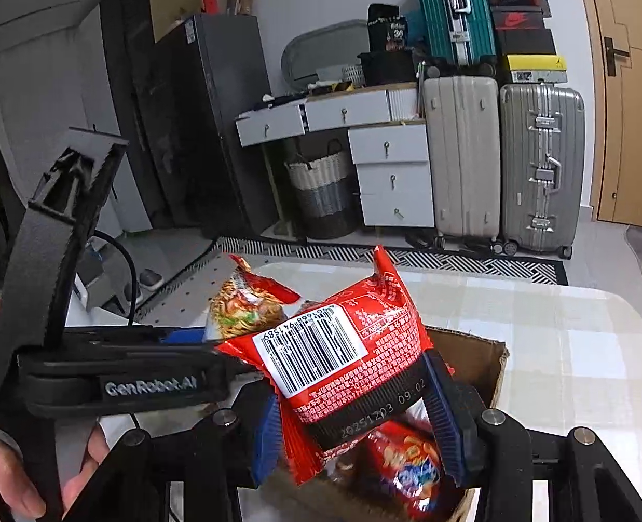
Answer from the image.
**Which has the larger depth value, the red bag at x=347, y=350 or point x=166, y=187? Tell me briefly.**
Looking at the red bag at x=347, y=350 and point x=166, y=187, the one further back is point x=166, y=187.

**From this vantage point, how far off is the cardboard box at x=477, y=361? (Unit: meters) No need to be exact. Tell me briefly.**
The cardboard box at x=477, y=361 sits 0.22 m from the camera.

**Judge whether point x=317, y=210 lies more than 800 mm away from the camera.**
Yes.

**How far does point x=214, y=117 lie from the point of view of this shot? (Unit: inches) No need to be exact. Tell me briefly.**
The z-distance from the camera to point x=214, y=117 is 63 in.

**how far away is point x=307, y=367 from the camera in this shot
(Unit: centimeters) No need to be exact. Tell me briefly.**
The z-distance from the camera to point x=307, y=367 is 9 cm.

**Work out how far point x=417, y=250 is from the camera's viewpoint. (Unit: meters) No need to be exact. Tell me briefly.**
Point x=417, y=250 appears at a camera distance of 1.42 m.

